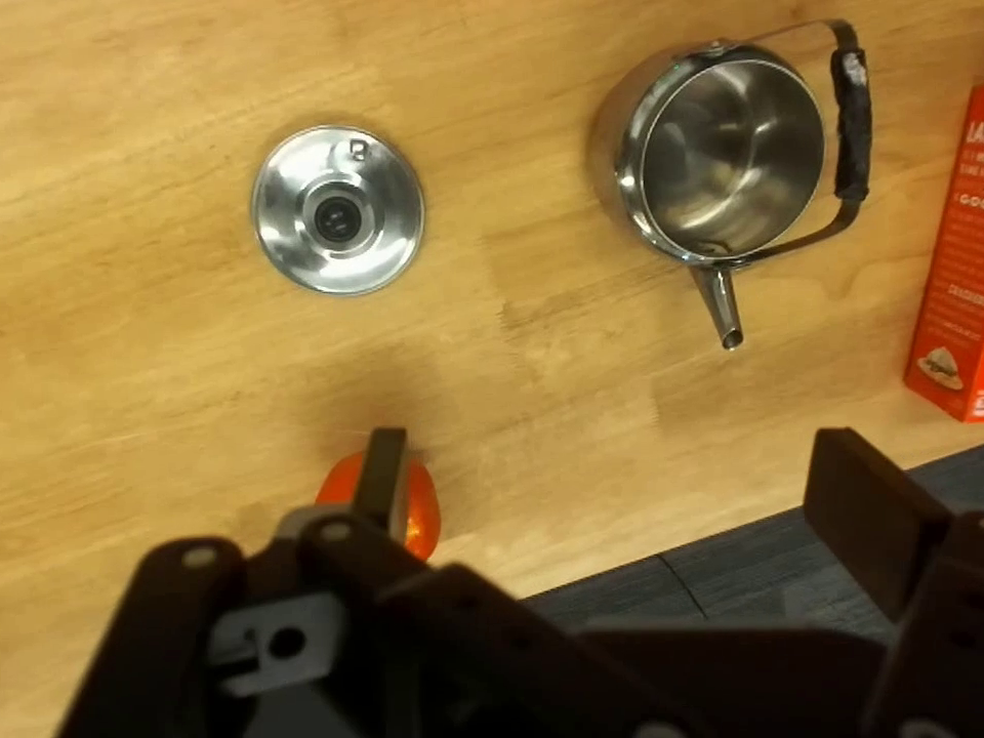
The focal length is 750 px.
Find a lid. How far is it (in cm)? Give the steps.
Position in the image: (337, 193)
Opposite edges: (251, 210), (422, 210)
Size in pixels = 422 - 251 = 171 px
True size ~ 9.4 cm
Depth = focal length * true size / size in pixels = 750 * 9.4 / 171 = 41.2 cm
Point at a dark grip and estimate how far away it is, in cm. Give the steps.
Position in the image: (848, 57)
Opposite edges: (849, 48), (855, 200)
Size in pixels = sqrt((855 - 849)**2 + (200 - 48)**2) = 152 px
True size ~ 7.5 cm
Depth = focal length * true size / size in pixels = 750 * 7.5 / 152 = 37.0 cm
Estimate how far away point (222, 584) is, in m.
0.100
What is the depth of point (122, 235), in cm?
42.1
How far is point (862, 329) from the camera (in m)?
0.502
